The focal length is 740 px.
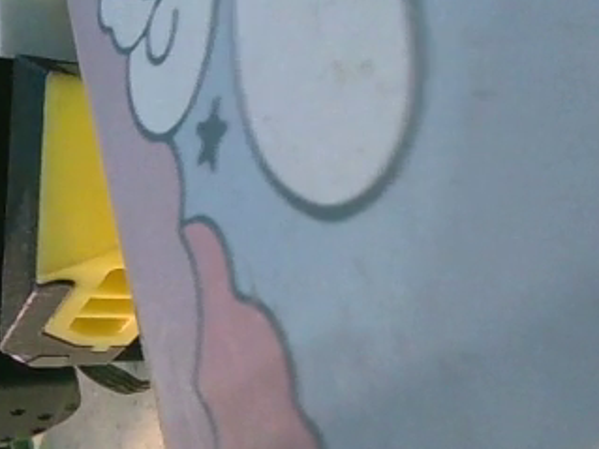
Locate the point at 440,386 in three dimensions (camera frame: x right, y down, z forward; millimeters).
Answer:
(9, 10, 45)

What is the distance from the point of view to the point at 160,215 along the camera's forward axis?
0.241 feet

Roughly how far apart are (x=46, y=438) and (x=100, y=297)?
41.2 centimetres

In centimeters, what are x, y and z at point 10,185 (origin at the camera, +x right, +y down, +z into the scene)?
(-5.6, -0.8, 14.0)

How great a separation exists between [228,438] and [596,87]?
0.136 ft

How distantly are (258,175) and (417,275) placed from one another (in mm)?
19

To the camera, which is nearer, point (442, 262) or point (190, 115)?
point (442, 262)

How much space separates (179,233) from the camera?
7.0 centimetres

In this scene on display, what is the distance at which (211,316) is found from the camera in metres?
0.066

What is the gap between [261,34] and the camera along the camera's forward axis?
0.201ft

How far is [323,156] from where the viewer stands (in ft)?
0.178

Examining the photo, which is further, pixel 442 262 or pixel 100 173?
pixel 100 173

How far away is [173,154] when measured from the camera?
0.072m

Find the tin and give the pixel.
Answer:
(558, 160)

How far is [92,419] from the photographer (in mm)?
385

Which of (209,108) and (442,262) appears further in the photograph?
(209,108)

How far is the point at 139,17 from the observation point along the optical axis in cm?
7.9
